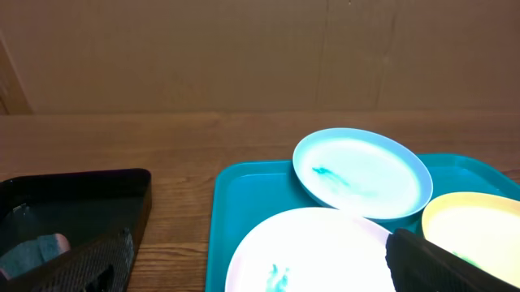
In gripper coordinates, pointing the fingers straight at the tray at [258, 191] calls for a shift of 0.3 centimetres to the left and 14.5 centimetres down.
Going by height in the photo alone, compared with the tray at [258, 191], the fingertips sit lower.
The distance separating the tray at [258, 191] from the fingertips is 27.3 centimetres.
